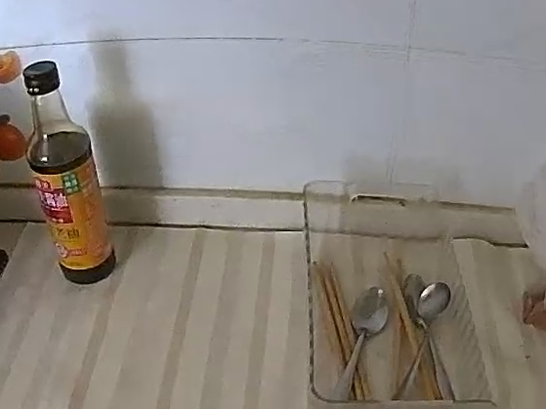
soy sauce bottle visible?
Yes
